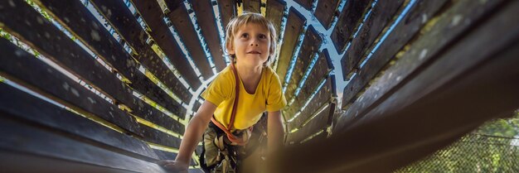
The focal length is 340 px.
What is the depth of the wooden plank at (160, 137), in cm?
212.7
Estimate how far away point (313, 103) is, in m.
2.059
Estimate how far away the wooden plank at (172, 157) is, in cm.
210.2
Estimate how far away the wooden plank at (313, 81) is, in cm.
198.5
